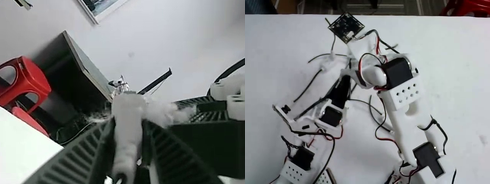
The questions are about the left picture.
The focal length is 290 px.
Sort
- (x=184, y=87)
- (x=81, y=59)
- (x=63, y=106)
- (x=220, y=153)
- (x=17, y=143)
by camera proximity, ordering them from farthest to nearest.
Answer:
(x=184, y=87), (x=63, y=106), (x=81, y=59), (x=17, y=143), (x=220, y=153)

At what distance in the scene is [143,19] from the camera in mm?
2430

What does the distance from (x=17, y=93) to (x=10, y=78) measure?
334mm

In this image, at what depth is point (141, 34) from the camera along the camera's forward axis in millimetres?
2500

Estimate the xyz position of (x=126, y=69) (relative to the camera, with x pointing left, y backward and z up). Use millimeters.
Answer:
(-41, -2657, 200)

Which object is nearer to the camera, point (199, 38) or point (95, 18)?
point (95, 18)

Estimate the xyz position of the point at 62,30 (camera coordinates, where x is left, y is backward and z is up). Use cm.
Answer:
(45.0, -221.6, 46.1)

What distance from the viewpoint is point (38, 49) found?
2234mm

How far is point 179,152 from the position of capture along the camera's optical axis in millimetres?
104

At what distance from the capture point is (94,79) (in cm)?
204.8

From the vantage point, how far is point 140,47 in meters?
2.576

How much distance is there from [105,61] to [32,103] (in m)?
0.695

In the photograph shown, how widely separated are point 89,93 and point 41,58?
0.469m

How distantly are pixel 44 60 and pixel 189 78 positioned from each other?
4.626 feet

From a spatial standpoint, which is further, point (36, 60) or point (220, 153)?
point (36, 60)

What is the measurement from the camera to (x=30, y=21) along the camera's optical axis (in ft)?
6.840

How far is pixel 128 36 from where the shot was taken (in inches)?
97.12

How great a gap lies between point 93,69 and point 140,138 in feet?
7.186

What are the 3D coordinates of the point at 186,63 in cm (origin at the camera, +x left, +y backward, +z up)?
(-66.1, -297.0, 28.6)

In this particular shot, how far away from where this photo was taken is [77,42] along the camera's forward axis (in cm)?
231.7

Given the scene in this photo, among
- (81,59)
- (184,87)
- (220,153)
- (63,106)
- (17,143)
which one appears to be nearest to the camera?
(220,153)

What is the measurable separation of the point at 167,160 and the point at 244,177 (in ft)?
0.180
